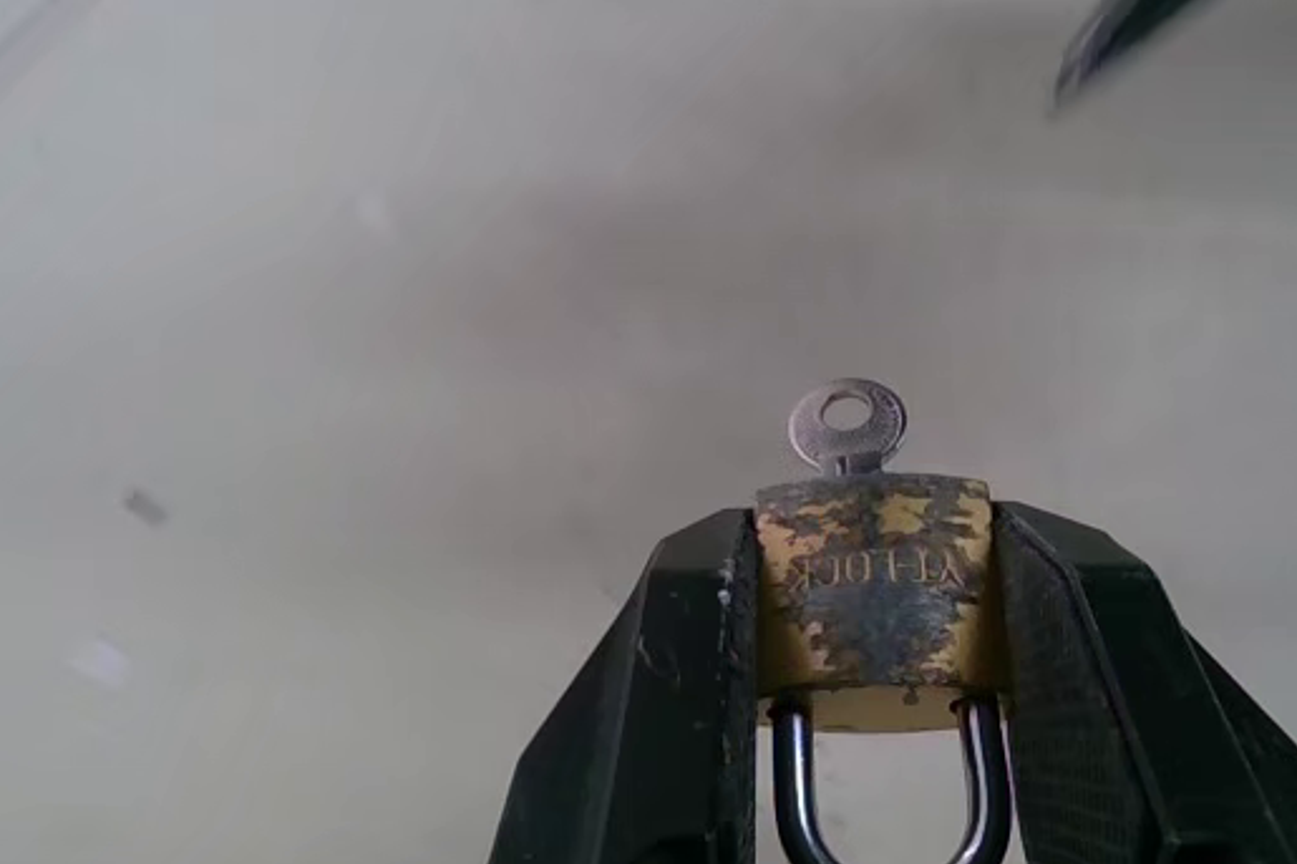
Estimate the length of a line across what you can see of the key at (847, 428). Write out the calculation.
Physical size ≈ 1.2 cm
Opposite edges: (789, 428), (905, 428)
Apparent size = 905 - 789 = 116 px
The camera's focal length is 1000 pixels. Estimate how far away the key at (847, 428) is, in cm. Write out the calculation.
Distance = focal length · physical size / apparent size = 1000 · 1.2 / 116 = 10.3 cm
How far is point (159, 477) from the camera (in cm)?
14.4
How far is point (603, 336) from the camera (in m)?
0.159
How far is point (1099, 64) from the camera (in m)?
0.117
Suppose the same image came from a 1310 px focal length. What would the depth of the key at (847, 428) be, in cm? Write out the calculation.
Distance = focal length · physical size / apparent size = 1310 · 1.2 / 116 = 13.6 cm
